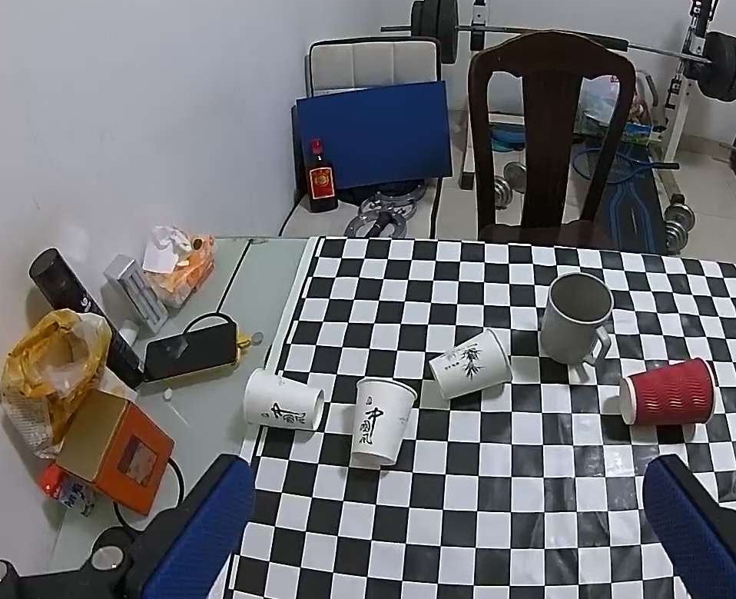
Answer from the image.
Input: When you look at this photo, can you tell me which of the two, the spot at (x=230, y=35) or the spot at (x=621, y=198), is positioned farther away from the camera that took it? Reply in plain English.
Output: The spot at (x=621, y=198).
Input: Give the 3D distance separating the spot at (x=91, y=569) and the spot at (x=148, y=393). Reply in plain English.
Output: It comes to 653 mm.
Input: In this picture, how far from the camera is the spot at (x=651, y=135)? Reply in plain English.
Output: Roughly 1859 mm from the viewpoint.
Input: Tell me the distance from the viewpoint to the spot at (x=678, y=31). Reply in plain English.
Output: Estimated at 1641 mm.
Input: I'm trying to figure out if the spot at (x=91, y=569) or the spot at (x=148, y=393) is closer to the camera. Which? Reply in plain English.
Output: The closer one is the spot at (x=91, y=569).
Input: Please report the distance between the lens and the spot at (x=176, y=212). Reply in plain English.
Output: The camera is 822 mm from the spot at (x=176, y=212).
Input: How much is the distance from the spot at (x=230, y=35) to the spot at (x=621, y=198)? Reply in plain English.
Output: It's about 1511 mm.
